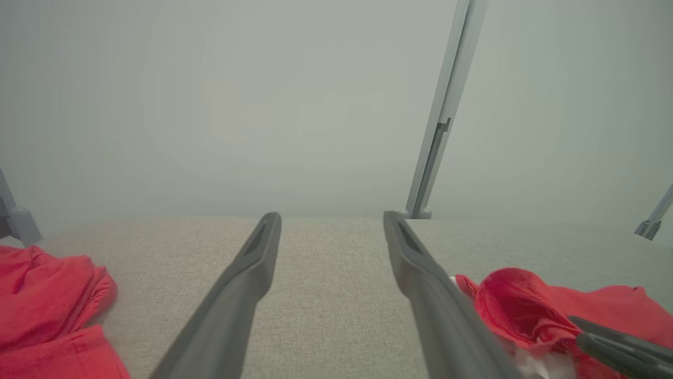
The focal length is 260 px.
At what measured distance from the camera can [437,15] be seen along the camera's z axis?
543 mm

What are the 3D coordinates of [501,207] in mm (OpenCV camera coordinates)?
(523, 19, 809)

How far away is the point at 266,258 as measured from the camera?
0.08m

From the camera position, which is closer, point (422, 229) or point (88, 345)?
point (88, 345)

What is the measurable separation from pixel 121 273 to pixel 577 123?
1052mm

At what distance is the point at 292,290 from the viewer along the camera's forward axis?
0.840ft

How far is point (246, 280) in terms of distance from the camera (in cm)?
7.3

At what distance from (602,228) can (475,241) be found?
1.157ft

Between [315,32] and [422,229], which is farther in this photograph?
[315,32]

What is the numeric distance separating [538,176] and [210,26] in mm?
940

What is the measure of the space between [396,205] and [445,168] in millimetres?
171

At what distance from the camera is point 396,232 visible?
9.2cm

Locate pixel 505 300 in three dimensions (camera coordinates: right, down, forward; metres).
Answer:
(0.133, 0.078, 0.199)

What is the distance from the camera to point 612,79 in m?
0.65

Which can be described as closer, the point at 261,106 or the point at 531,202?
the point at 261,106

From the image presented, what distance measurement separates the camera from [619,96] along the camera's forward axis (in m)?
0.68

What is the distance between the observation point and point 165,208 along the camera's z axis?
62.8 cm

